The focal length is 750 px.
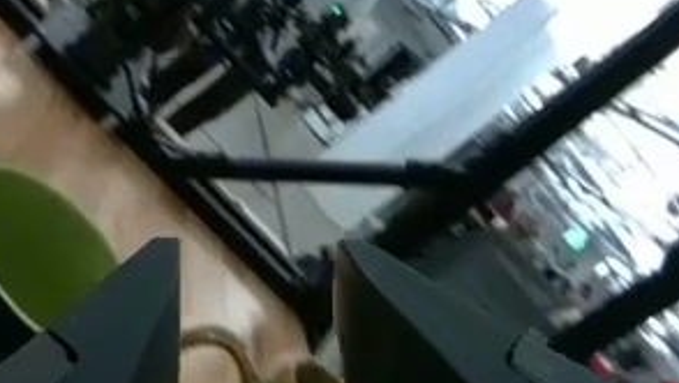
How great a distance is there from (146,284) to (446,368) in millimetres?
35

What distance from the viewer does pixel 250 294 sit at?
784mm

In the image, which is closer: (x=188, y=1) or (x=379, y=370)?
(x=379, y=370)

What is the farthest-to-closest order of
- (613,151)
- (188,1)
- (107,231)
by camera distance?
1. (613,151)
2. (188,1)
3. (107,231)

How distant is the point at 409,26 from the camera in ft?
14.549

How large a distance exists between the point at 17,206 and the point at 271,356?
465 millimetres

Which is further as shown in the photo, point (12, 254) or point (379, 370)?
point (12, 254)

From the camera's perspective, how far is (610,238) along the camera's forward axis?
4.441m

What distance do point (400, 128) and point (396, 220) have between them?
367.8 centimetres

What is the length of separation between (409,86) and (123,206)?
12.811 feet

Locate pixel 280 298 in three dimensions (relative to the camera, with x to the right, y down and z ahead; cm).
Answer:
(-7.0, 12.2, 86.1)

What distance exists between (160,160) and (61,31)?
16.8 centimetres

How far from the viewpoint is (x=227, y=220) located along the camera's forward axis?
31.85 inches

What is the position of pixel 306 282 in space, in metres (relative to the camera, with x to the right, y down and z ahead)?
(-0.042, 0.104, 0.872)

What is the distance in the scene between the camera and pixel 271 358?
71.0cm

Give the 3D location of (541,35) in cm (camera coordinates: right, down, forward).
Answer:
(111.2, -88.6, 444.0)

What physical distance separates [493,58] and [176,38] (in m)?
3.878

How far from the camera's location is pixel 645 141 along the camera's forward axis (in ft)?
14.702

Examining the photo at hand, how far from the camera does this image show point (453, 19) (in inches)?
179.78

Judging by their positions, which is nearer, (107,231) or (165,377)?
(165,377)

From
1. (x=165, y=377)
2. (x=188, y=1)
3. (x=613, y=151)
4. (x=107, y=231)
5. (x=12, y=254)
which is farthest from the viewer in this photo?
(x=613, y=151)

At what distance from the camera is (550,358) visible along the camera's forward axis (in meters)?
0.076

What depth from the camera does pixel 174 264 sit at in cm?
9.3
